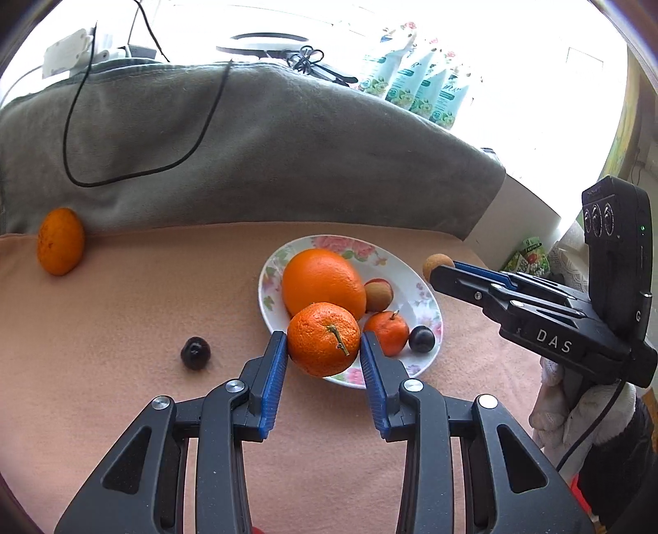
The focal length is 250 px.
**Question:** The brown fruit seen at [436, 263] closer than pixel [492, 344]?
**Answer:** yes

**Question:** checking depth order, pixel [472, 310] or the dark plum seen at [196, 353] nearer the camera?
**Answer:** the dark plum seen at [196, 353]

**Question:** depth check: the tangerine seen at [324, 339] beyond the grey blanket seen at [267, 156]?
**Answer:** no

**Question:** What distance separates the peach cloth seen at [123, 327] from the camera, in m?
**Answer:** around 0.161 m

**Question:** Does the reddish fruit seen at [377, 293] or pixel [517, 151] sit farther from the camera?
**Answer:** pixel [517, 151]

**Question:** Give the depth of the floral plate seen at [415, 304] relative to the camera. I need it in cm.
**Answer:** around 25.6 cm

